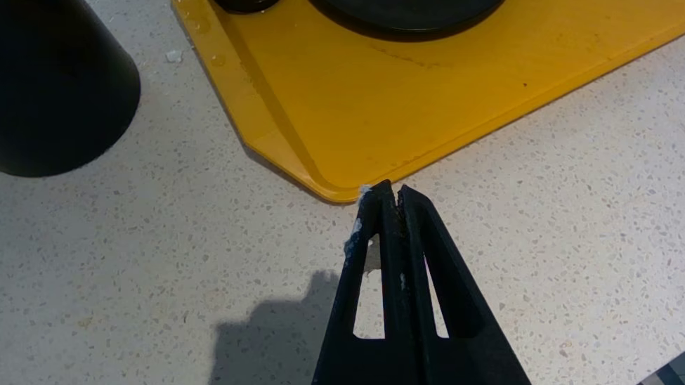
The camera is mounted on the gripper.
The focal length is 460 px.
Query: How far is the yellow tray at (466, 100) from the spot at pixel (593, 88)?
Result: My estimate is 0.104 metres.
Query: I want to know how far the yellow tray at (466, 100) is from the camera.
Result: Depth: 0.355 metres.
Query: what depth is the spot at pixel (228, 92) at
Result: The spot at pixel (228, 92) sits about 0.330 metres away.
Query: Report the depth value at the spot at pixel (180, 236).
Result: Somewhere near 0.321 metres.
